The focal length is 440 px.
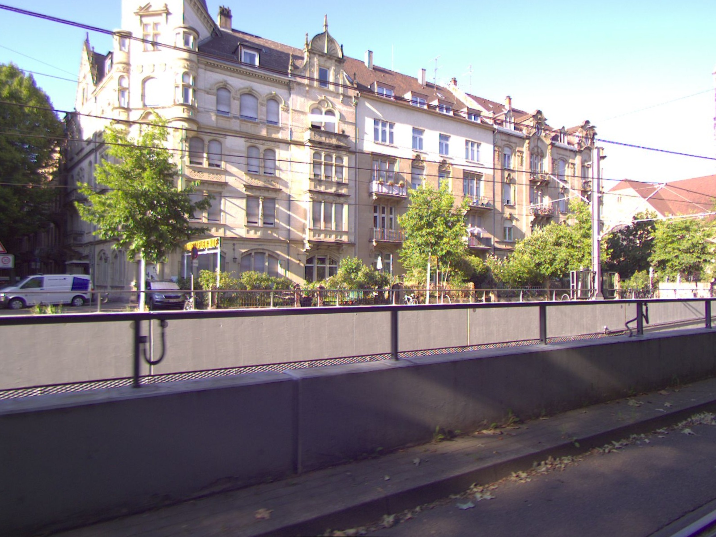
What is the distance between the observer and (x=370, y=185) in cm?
3551

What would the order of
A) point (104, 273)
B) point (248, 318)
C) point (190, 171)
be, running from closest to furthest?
point (248, 318), point (190, 171), point (104, 273)

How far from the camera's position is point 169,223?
19.4 m

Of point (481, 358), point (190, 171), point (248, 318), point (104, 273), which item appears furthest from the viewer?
point (104, 273)

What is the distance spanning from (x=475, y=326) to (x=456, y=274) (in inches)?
911

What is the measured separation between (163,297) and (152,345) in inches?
561

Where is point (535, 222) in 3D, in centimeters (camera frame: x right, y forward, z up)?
(1892, 4797, 473)

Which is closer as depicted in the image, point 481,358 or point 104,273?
point 481,358

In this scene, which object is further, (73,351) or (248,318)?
(248,318)

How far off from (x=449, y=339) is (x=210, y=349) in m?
7.88

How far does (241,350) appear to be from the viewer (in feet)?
35.6

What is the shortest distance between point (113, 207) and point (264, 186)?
1563 centimetres

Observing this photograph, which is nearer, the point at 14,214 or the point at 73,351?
the point at 73,351

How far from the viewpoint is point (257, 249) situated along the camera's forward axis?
31194 millimetres

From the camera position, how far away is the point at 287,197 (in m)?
32.0

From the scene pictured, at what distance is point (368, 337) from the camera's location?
12955mm

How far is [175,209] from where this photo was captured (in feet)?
59.3

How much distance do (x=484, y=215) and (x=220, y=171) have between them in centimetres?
2588

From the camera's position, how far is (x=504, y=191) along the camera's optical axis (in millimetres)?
45698

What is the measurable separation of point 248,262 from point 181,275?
16.8ft

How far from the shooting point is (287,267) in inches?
1259

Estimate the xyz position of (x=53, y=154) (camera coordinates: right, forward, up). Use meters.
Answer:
(-26.93, 38.01, 9.72)

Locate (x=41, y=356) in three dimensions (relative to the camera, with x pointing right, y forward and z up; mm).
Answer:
(-6362, 8611, -1703)
